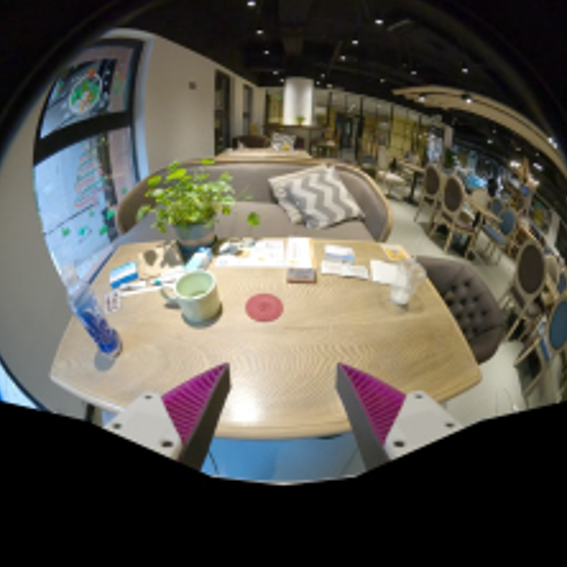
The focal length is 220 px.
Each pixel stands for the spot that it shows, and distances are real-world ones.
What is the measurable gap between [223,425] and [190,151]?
2939mm

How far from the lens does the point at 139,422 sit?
6.5cm

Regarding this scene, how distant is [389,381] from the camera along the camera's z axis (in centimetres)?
38.7

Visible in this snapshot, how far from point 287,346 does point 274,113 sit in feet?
20.48

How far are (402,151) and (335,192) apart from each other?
5555mm

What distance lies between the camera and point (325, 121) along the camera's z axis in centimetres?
463.5

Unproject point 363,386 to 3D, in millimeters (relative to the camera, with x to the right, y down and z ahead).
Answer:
(45, 58, 110)

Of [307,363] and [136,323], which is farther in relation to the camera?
[136,323]

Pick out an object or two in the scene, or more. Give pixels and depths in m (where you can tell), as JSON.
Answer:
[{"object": "desk", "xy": [305, 351], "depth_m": 0.447}, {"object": "window", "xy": [75, 190]}, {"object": "upright bottle", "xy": [98, 323], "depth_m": 0.338}, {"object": "cup", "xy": [195, 294]}]

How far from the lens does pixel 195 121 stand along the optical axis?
2172mm

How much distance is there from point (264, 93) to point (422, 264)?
5877 mm

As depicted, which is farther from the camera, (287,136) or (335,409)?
(287,136)

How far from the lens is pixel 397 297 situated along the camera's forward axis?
0.55m

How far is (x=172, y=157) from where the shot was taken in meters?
1.88

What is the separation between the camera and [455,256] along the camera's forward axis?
2166 millimetres

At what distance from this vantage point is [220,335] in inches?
18.31

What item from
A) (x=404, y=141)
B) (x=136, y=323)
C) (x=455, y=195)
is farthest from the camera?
(x=404, y=141)

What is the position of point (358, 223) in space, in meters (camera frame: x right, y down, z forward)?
(0.499, -0.398, 1.386)
